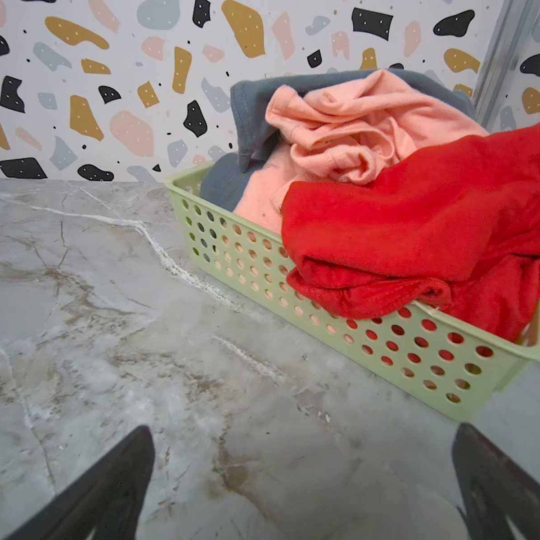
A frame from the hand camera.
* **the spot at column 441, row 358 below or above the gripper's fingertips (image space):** Above
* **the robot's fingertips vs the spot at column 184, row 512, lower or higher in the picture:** Higher
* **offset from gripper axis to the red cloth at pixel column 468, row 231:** Right 9.2 cm; up 2.9 cm
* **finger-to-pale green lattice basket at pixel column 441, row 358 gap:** 11.6 cm
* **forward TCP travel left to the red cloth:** 9.4 cm
